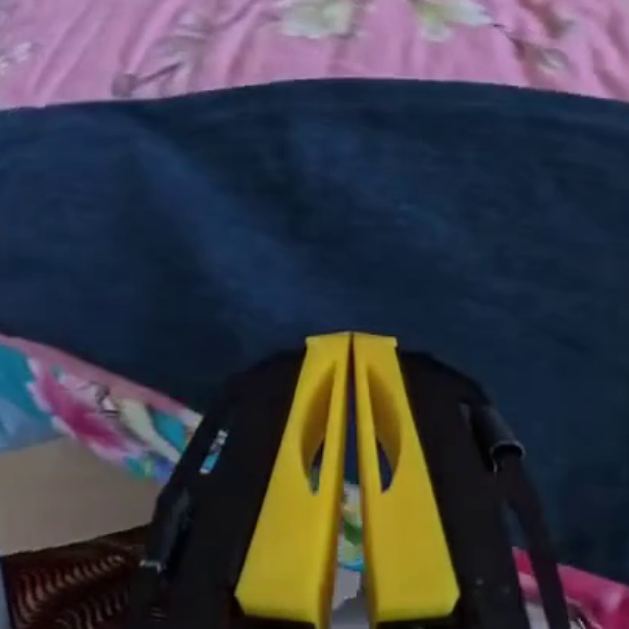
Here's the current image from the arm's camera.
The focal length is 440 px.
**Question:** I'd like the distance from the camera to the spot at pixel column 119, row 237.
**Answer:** 11.1 inches

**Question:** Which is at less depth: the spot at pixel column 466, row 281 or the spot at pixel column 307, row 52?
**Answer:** the spot at pixel column 466, row 281

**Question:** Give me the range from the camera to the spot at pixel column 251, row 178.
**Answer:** 10.1 inches

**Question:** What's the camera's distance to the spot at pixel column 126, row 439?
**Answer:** 11.8 inches

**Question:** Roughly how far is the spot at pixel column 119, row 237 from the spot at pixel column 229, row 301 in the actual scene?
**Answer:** 4.0 inches

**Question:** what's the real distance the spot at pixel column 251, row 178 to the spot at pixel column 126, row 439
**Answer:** 8.0 inches

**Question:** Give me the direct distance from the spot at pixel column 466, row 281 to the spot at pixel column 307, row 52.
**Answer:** 7.8 inches

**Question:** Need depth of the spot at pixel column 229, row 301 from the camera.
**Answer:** 9.8 inches

